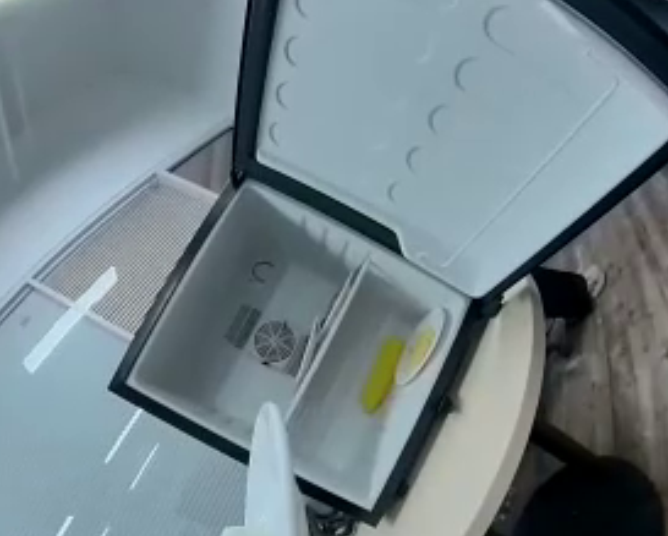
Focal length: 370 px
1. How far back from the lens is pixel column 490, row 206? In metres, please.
The depth is 0.463 metres.
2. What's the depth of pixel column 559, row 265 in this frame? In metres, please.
Maybe 1.739 metres.
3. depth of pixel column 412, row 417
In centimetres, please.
53.4 centimetres, roughly.
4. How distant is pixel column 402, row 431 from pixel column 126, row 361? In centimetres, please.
Straight line: 43.9 centimetres.
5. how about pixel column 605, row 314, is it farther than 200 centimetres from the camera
no
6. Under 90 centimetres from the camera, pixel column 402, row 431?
yes
